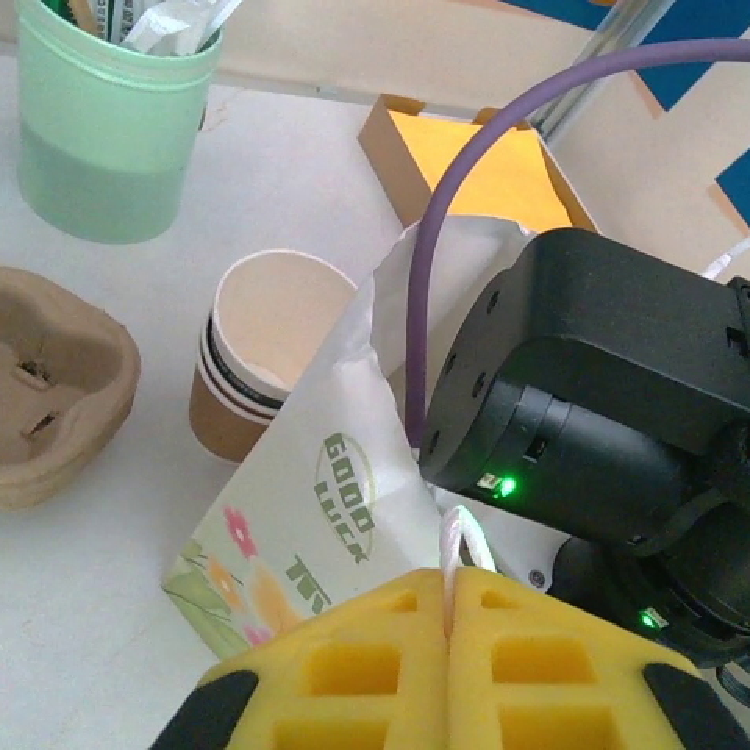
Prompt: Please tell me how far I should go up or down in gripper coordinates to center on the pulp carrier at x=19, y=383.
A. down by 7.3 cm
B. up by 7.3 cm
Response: A. down by 7.3 cm

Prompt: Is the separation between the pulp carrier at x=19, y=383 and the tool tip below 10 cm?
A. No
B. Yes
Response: A. No

